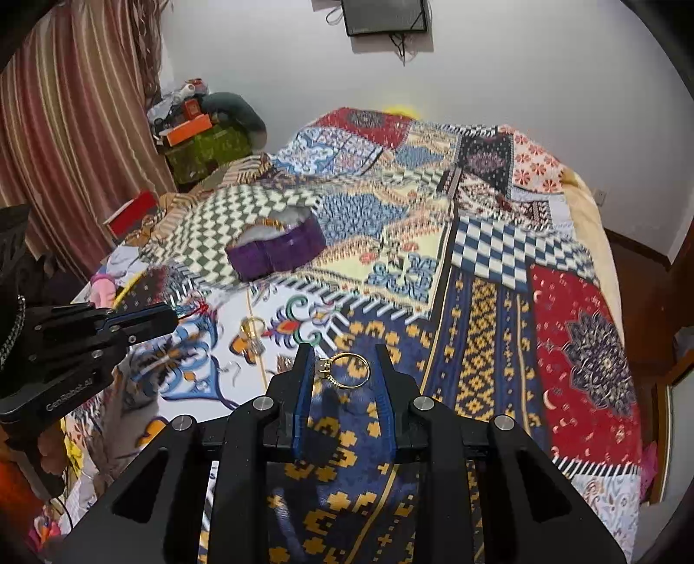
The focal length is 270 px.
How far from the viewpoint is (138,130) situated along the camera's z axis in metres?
1.20

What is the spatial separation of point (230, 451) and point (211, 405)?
94mm

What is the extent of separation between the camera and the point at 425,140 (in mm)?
593

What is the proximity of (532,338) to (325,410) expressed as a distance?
0.17 meters

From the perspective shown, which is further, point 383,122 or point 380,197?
point 383,122

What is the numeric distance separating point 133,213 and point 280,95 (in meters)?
1.08

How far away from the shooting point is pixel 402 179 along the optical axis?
14.53 inches

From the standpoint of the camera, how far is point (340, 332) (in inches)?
6.88

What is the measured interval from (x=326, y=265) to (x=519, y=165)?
549mm

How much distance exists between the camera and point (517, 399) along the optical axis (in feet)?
0.43

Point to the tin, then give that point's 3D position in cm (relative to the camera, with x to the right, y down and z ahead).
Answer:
(278, 252), at (-5.1, -3.0, 22.4)

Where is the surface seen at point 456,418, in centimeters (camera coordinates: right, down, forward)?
(3.5, 3.9, 6.7)

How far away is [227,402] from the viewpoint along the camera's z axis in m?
0.14

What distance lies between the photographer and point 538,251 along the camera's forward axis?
0.777 feet

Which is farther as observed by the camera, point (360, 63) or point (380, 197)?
point (360, 63)

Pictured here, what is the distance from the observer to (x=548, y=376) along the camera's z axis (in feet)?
0.47

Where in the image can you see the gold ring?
[347, 370]

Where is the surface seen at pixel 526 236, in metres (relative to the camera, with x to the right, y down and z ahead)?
(0.216, -0.058, 0.248)

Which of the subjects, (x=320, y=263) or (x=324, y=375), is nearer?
(x=324, y=375)
